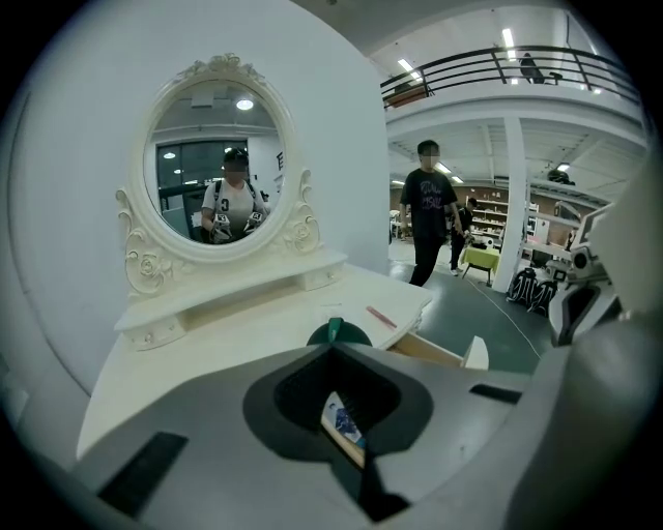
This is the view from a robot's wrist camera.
Question: distance from camera to pixel (x=392, y=145)?
Answer: 294.2 centimetres

Question: closer one? pixel (x=346, y=206) / pixel (x=285, y=330)
Answer: Pixel (x=285, y=330)

Question: Of pixel (x=314, y=181) and pixel (x=278, y=320), which has the smaller depth?
Answer: Pixel (x=278, y=320)

Question: Estimate how far from the lens pixel (x=438, y=337) is.
Answer: 112.0 centimetres

Question: Taking depth into account, what's the distance between pixel (x=438, y=337) and pixel (x=392, y=145)?
Answer: 390.6 centimetres

Question: Is pixel (x=228, y=284) more than 31 centimetres from where the picture was taken?
Answer: Yes

